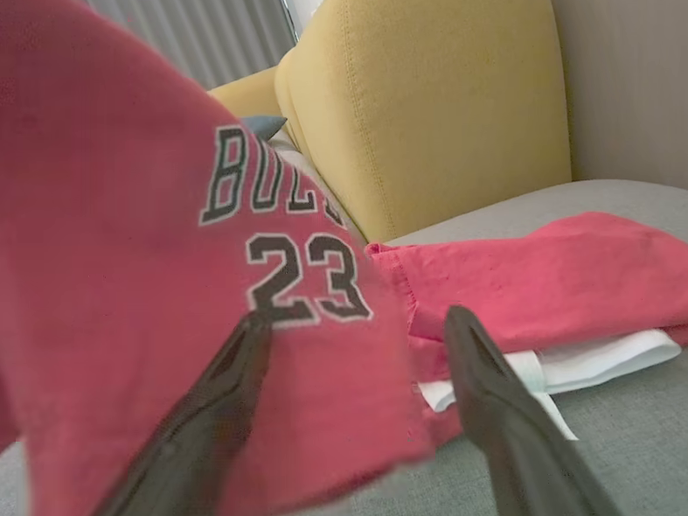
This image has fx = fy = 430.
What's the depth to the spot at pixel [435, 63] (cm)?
about 53.9 centimetres
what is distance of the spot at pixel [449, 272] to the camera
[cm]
about 28.6 centimetres
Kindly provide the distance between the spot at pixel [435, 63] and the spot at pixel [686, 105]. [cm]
about 27.6 centimetres
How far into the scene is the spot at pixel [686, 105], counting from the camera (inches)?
about 17.6 inches
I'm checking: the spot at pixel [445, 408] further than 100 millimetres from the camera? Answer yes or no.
yes
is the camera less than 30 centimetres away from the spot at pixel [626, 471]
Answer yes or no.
yes
